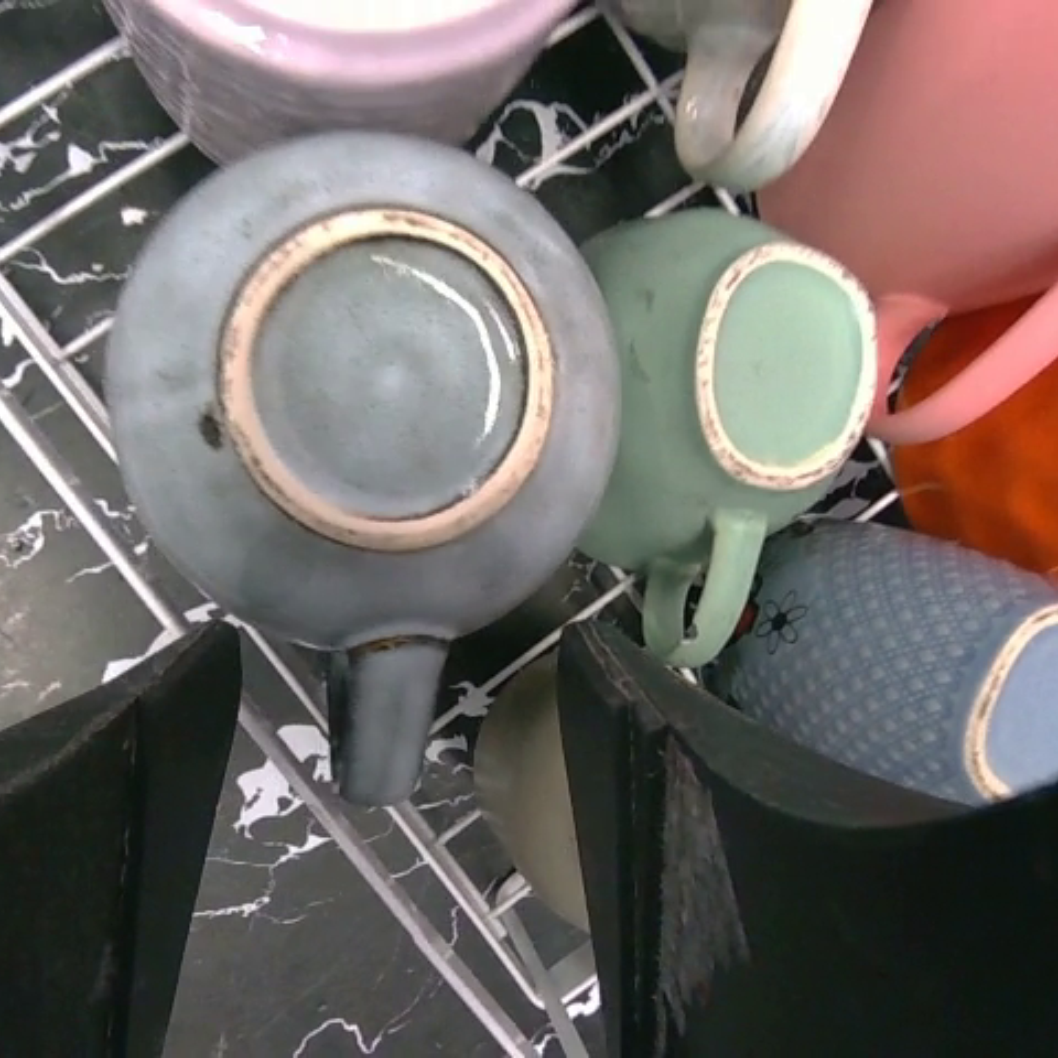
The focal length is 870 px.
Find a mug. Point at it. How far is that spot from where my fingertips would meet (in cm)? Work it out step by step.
Where the fingertips would meet: pixel (399, 635), depth ~ 14.9 cm
Mug: pixel (746, 331), depth ~ 17.4 cm
Ahead = object depth - fingertip depth = 17.4 - 14.9 = 2.5 cm
Right of the fingertips ~ 6.8 cm
Down from the fingertips ~ -5.8 cm
Distance = sqrt(ahead**2 + right**2 + down**2) = sqrt(2.5**2 + 6.8**2 + (-5.8)**2) = 9.3 cm
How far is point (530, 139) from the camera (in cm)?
27.0
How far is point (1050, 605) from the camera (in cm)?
16.3
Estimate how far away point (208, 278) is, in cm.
13.6
